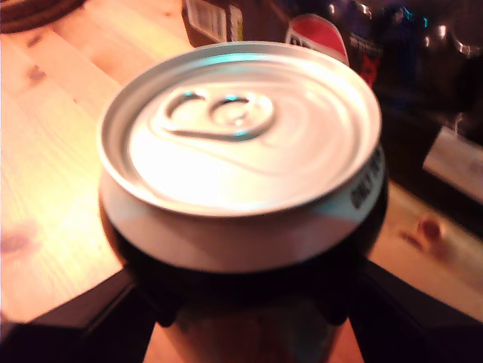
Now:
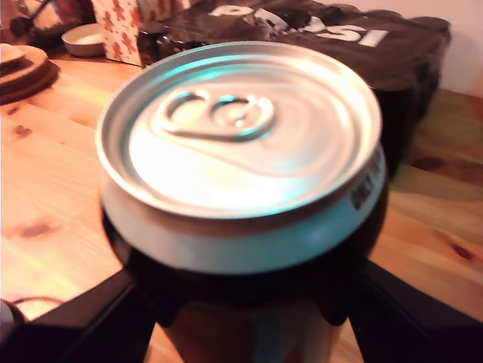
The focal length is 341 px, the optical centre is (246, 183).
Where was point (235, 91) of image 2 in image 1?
moved
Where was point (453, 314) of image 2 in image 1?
on the gripper
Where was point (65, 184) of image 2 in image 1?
[64, 172]
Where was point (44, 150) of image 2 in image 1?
[52, 111]
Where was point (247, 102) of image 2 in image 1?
moved
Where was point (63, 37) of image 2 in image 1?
out of view
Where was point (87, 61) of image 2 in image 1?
out of view
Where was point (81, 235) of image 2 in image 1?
[64, 265]
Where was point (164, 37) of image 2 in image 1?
out of view
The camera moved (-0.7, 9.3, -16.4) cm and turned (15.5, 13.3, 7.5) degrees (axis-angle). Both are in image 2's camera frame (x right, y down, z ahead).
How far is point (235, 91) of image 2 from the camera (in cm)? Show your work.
Same point in image 1: it moved, so can't triangulate
Depth by eye ≈ 9.2 cm
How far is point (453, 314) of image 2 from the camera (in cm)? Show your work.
Same point in image 1: it moves with the camera, so can't triangulate
Depth by eye ≈ 8.3 cm
